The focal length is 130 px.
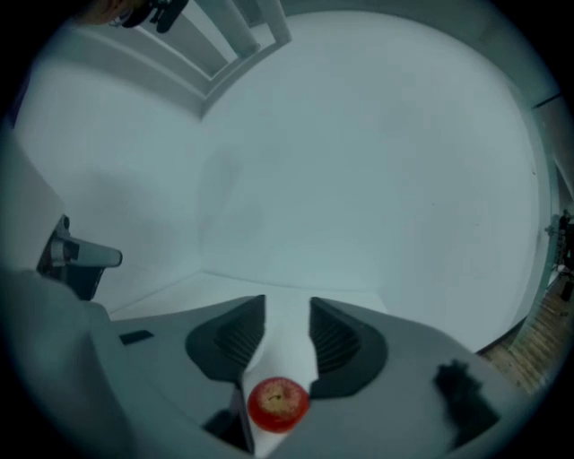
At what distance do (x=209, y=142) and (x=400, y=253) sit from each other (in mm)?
924

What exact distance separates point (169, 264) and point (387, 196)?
87.2cm

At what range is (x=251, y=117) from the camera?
0.468 m

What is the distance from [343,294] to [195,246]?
2.293 feet

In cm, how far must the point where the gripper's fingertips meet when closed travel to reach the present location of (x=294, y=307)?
32.8

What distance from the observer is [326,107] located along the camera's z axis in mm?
381

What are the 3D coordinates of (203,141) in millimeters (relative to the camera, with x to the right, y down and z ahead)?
(-431, -447, 555)

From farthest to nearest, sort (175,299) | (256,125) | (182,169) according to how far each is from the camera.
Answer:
(182,169), (256,125), (175,299)

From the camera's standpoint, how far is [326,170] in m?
0.413

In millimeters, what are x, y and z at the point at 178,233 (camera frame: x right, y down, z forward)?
(-496, 22, 521)

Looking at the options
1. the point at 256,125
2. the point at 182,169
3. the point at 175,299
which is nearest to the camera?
the point at 175,299

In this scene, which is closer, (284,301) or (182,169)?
(284,301)

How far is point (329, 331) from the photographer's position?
0.237ft

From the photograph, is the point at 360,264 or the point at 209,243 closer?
the point at 360,264

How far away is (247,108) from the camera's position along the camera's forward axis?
18.39 inches

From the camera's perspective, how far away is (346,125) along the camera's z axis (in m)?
0.372

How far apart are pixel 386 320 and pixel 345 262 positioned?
0.403 meters

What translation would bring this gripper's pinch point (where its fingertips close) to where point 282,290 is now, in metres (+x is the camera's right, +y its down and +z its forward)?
(-0.014, 0.173, 0.367)

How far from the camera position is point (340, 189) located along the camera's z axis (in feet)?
1.337

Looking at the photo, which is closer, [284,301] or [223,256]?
[284,301]

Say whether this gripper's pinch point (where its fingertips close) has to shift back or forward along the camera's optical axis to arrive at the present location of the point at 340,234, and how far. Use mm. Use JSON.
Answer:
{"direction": "forward", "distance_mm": 317}

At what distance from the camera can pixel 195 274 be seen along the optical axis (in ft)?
1.879

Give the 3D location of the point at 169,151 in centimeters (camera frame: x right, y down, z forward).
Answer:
(-52.4, -34.6, 44.0)

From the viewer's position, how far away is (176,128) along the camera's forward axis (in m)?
0.440

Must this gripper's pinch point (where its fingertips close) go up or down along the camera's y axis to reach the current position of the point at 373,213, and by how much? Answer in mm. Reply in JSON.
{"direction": "up", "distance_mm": 100}

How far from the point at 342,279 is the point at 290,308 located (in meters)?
0.201

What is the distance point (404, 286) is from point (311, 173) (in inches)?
20.19
